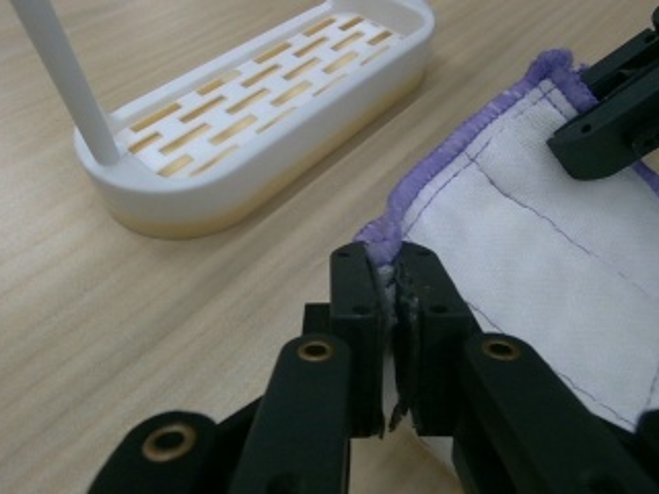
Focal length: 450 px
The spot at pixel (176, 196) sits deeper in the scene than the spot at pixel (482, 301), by 0.8 inches.
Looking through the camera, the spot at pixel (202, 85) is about 7.4 inches away.
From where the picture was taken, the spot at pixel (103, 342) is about 5.3 inches away.
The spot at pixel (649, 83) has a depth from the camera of 4.9 inches.
